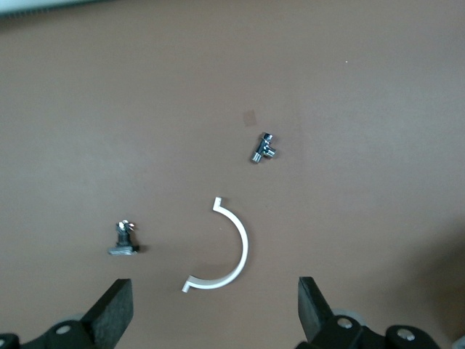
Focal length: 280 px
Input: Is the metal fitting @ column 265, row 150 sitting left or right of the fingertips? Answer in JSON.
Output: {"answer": "right"}
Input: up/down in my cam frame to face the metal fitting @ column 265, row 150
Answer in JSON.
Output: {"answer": "up"}
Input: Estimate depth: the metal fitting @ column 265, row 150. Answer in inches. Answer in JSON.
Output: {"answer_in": 21.0}
